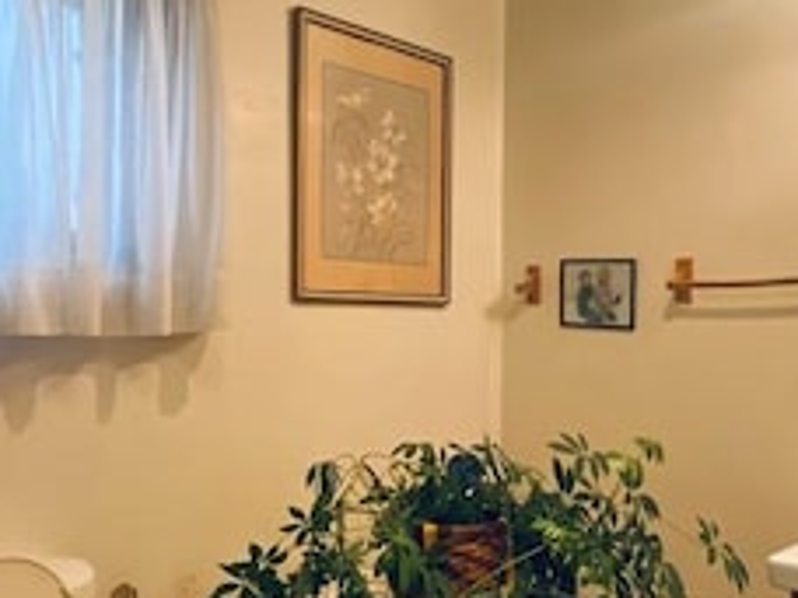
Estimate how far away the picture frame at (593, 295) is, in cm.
287.5
